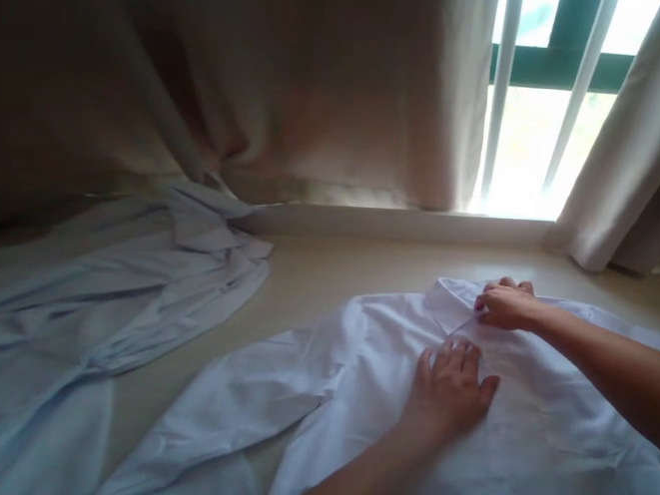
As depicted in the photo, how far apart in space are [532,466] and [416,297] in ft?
1.113

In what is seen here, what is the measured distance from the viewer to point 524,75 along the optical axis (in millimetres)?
478

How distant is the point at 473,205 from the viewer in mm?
670

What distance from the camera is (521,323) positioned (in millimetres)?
319

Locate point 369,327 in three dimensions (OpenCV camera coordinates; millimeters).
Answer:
(54, 162, 497)

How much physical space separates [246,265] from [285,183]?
223mm

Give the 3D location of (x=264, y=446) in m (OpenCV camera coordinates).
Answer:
(-0.070, 0.288, 0.378)

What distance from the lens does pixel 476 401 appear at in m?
0.321

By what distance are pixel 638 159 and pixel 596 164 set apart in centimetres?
7.2

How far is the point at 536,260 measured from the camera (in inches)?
25.45

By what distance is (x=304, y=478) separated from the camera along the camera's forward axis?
0.330 m

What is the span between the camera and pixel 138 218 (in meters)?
0.779

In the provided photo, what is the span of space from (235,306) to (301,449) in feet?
1.021

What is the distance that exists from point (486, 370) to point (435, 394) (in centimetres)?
10.0

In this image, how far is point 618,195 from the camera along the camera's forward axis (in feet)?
1.253

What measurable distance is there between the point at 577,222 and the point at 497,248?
282 millimetres

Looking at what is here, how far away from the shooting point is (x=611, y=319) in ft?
1.274

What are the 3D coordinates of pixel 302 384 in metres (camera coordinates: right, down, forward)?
(-0.036, 0.232, 0.435)
